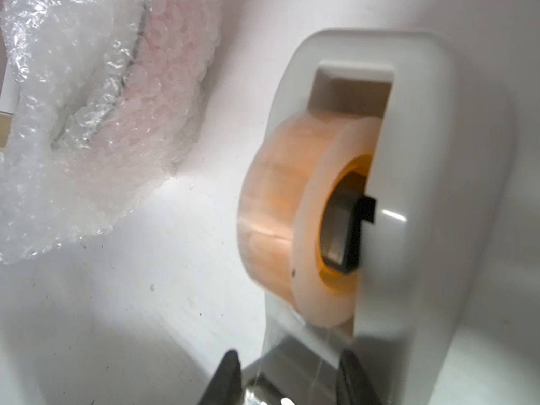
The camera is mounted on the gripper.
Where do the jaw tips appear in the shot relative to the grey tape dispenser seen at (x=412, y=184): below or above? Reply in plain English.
The jaw tips appear below the grey tape dispenser seen at (x=412, y=184) in the shot.

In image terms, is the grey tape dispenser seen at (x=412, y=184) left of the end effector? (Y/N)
N

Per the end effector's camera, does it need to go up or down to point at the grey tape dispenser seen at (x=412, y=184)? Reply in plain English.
In this camera frame, the fingers aim at the grey tape dispenser seen at (x=412, y=184) once they move up.

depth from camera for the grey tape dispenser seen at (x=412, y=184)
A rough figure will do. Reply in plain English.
From the viewpoint of this photo, the grey tape dispenser seen at (x=412, y=184) is 0.08 meters away.

